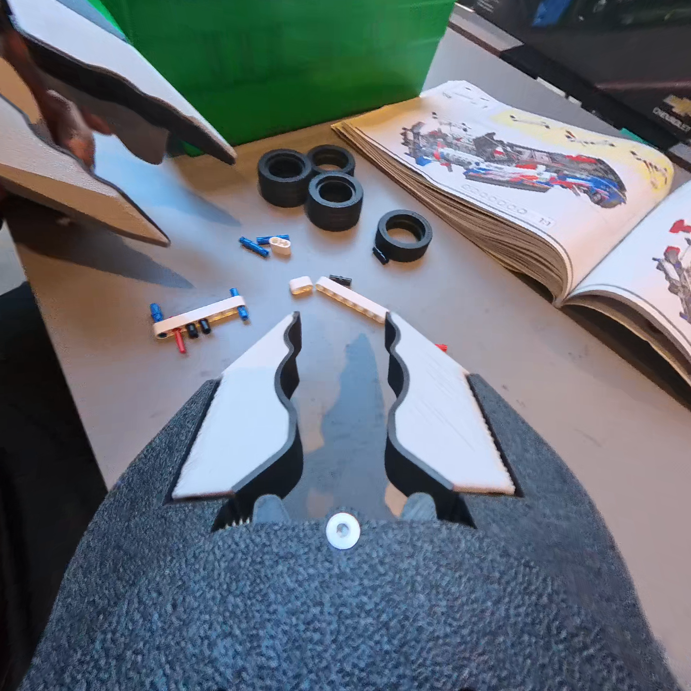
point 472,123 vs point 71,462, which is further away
point 472,123
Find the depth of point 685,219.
approximately 21.7 cm
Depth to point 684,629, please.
approximately 13.8 cm
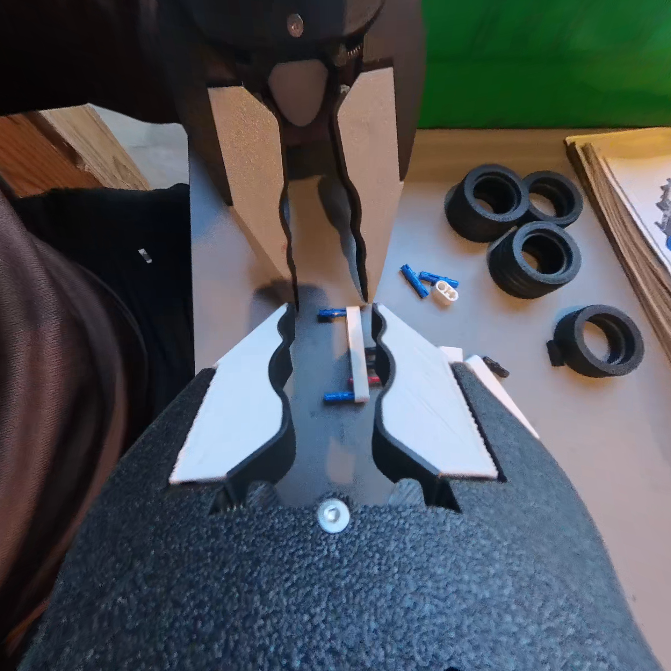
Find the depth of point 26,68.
approximately 19.3 cm
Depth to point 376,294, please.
approximately 17.5 cm
